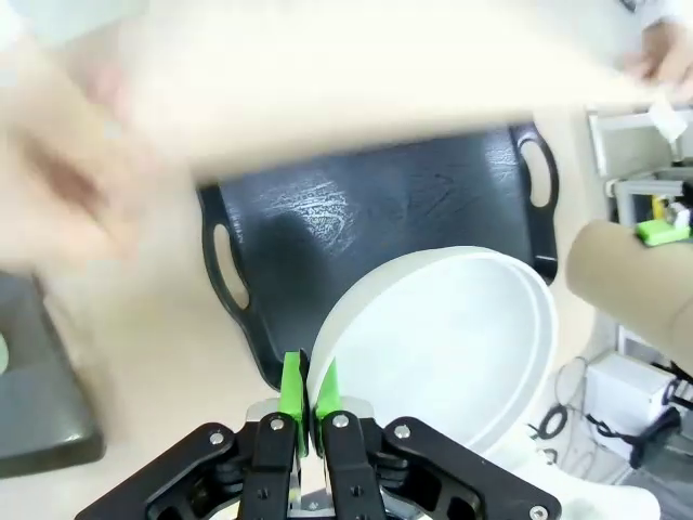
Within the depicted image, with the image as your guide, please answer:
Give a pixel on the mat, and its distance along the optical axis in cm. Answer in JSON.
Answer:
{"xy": [325, 88], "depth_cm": 37.3}

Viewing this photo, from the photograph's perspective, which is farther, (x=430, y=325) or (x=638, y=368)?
(x=638, y=368)

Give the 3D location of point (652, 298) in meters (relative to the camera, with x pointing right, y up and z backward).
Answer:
(0.182, -0.017, -0.176)

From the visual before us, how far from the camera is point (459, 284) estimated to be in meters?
0.159

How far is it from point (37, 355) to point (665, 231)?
1.859 ft

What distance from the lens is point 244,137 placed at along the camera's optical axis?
361mm

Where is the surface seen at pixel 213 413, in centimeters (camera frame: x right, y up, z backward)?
(-13.7, -16.0, -39.9)

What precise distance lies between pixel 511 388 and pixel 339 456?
12.0cm

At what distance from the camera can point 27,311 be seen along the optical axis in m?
0.321

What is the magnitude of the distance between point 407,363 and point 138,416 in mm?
346

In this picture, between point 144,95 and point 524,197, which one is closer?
point 144,95

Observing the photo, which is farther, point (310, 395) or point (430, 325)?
point (430, 325)

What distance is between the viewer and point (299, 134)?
0.373m

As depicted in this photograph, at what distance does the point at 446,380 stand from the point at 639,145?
7.699 feet

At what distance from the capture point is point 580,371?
1.806 m

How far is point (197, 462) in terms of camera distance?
9.1 cm

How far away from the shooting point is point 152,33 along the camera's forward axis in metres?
0.316

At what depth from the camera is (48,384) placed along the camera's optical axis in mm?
337
